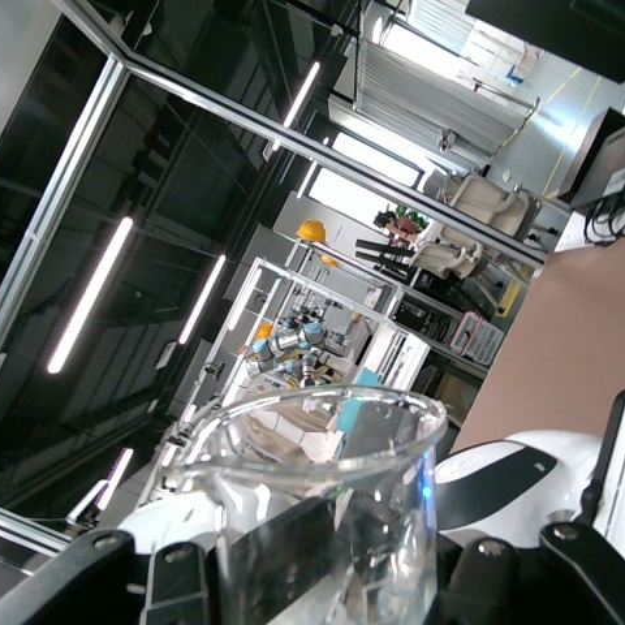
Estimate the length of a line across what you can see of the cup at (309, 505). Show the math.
Actual size ~ 4.3 cm
Edge pixels: (218, 505), (434, 505)
Size in pixels = 434 - 218 = 216 px
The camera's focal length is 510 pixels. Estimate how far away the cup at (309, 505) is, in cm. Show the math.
Depth = focal length * actual size / size in pixels = 510 * 4.3 / 216 = 10.2 cm
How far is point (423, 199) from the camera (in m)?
1.240
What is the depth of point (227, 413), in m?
0.127
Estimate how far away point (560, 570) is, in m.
0.096
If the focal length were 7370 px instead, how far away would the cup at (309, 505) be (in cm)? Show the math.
Depth = focal length * actual size / size in pixels = 7370 * 4.3 / 216 = 146.7 cm
